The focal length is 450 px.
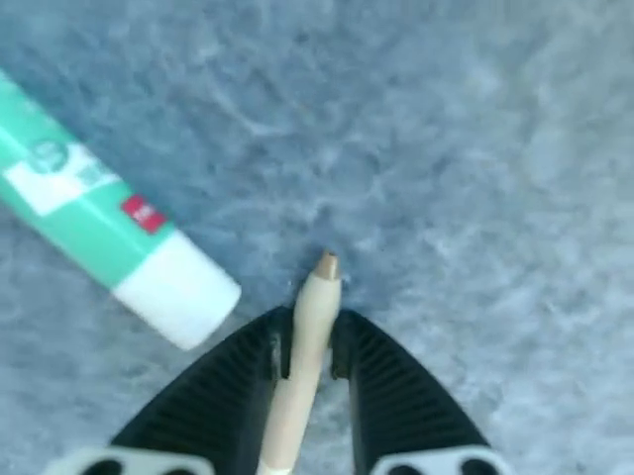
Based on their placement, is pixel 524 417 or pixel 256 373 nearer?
pixel 256 373

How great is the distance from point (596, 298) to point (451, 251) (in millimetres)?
41

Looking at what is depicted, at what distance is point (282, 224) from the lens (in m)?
0.120

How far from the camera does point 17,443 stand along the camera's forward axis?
0.149m

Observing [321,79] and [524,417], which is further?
[524,417]

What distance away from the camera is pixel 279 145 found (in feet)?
0.365

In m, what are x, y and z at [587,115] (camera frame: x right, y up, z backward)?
(0.060, 0.028, -0.104)

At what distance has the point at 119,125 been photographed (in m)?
0.111

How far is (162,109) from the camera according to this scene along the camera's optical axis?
109mm

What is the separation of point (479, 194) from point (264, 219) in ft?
0.183

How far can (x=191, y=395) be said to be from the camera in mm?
92

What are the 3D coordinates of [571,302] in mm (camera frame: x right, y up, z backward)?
(65, -17, -120)

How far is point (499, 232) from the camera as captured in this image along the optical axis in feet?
0.377

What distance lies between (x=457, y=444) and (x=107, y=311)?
100mm

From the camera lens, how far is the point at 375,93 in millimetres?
105

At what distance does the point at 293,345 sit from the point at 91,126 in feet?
0.251
